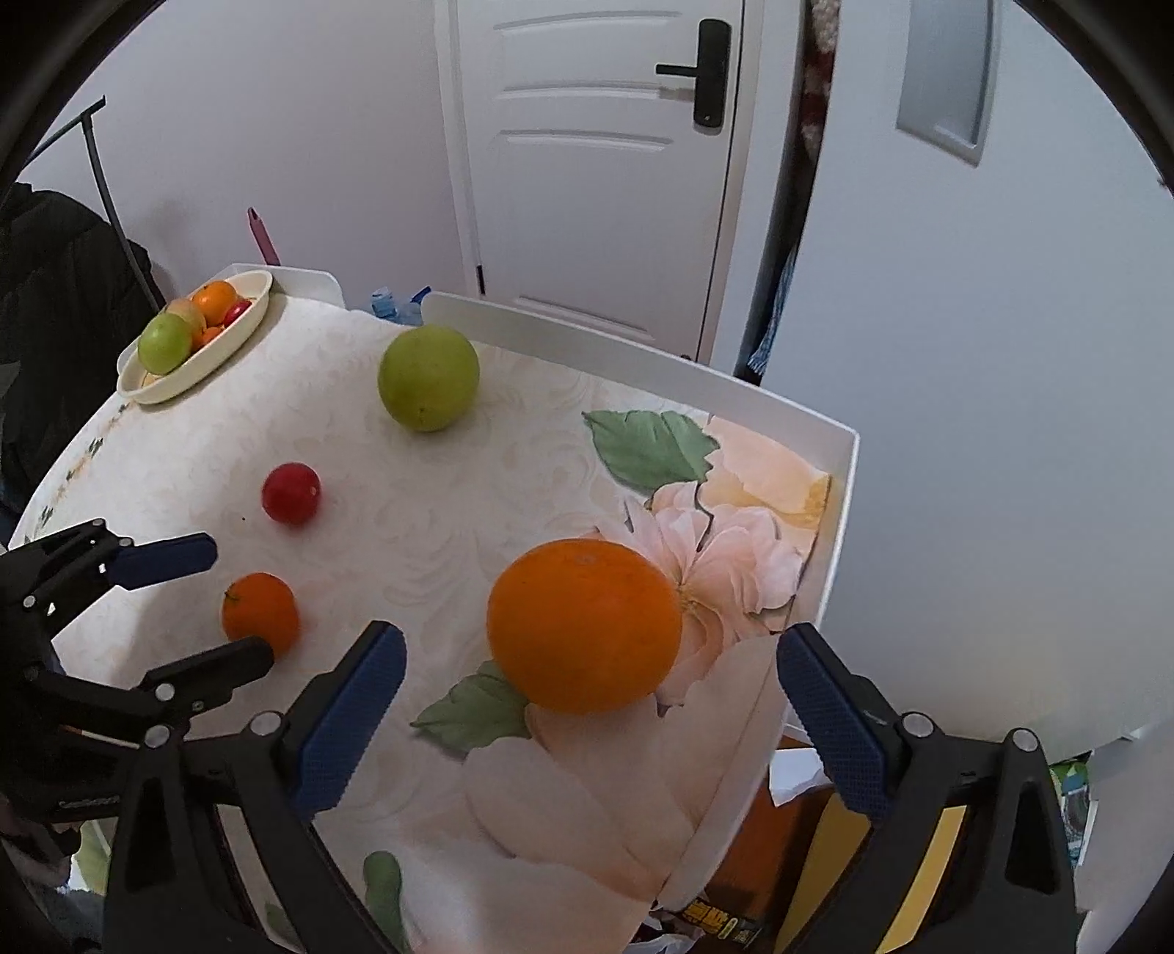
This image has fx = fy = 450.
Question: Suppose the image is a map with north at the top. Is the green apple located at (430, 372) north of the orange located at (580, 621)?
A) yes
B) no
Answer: A

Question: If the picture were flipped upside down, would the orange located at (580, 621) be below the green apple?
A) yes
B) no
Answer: B

